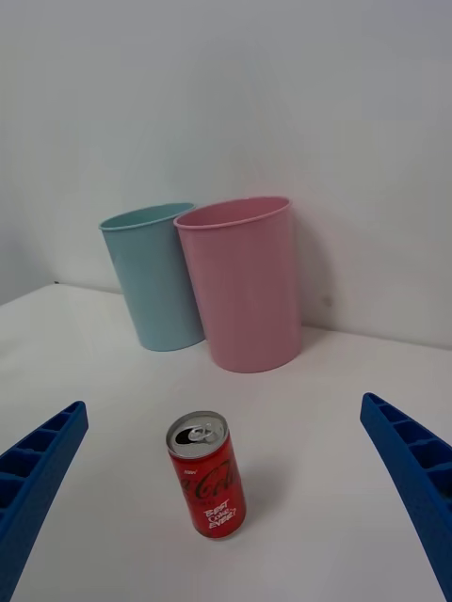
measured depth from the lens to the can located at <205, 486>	29 centimeters
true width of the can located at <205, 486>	5 centimeters
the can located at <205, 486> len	11 centimeters
